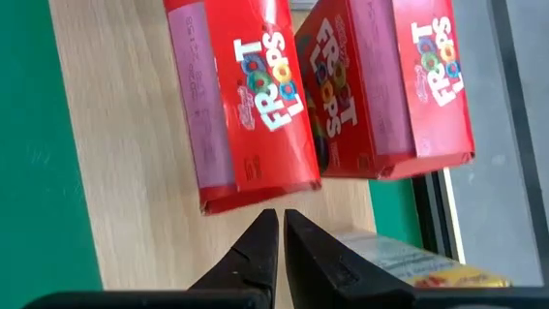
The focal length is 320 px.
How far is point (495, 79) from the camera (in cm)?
130.0
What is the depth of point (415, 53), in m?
0.10
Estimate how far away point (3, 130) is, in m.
0.23
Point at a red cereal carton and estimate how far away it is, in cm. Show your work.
Pixel: (233, 40)
Edge pixels: (185, 107), (301, 86)
Size in pixels = √((301 - 185)² + (107 - 86)²) = 118 px
Real size ≈ 3.7 cm
Depth = focal length · real size / size in pixels = 320 · 3.7 / 118 = 10.0 cm
